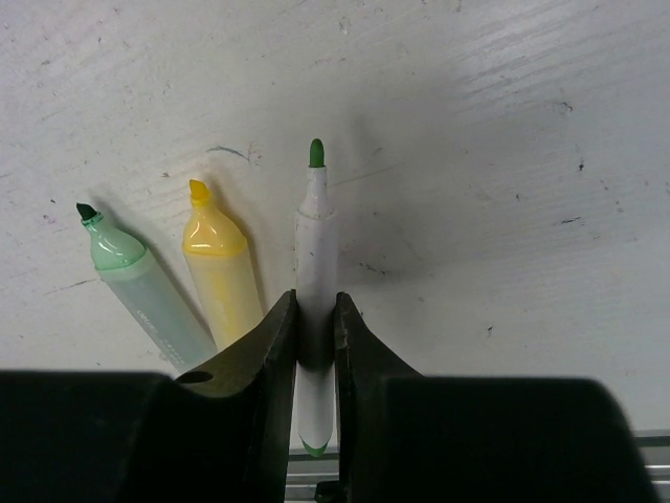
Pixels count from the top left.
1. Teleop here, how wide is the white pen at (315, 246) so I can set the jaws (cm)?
1.2 cm.
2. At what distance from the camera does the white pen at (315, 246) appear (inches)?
4.8 in.
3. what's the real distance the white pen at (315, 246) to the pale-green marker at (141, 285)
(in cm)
8.1 cm.
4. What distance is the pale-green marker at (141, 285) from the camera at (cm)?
16.0 cm.
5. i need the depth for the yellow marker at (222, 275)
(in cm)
14.8 cm.
